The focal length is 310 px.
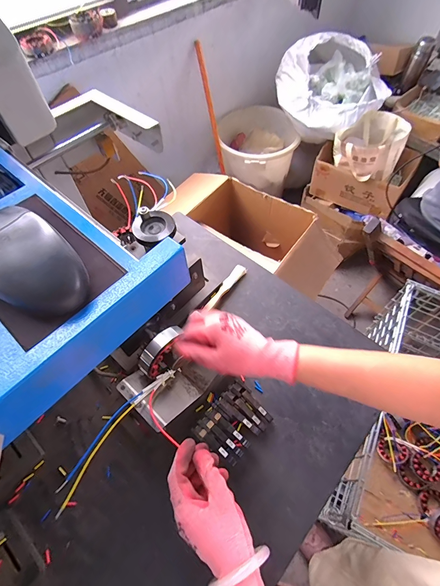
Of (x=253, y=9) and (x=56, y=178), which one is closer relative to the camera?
(x=56, y=178)

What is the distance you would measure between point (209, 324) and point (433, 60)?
1.818m

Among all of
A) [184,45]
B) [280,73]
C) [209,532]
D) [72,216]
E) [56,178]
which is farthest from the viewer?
[280,73]

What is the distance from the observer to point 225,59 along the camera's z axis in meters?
1.375

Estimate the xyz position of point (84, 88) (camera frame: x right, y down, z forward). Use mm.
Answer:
(-447, -675, 1023)

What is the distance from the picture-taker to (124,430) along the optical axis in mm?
497

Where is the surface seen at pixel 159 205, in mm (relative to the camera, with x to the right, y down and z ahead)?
(-139, -200, 709)

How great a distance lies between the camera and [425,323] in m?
0.927

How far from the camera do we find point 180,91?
126.0 centimetres

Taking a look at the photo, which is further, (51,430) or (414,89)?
(414,89)

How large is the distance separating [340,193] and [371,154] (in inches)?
8.56

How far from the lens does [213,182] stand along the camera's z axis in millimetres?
1233

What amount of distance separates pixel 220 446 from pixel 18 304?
36.8 centimetres

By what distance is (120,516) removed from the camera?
0.448 meters

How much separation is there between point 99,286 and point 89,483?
39.5cm

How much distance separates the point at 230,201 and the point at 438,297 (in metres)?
0.819

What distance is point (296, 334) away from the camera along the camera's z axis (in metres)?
0.586

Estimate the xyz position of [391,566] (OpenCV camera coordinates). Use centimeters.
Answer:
(28.8, 45.9, 52.2)

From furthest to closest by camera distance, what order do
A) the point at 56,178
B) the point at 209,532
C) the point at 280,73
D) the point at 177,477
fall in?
the point at 280,73 → the point at 56,178 → the point at 177,477 → the point at 209,532

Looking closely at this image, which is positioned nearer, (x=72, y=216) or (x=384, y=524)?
(x=72, y=216)

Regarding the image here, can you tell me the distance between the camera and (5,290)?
0.630 ft

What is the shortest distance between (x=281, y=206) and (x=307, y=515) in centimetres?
98.1

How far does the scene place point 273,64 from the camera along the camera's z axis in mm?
1516
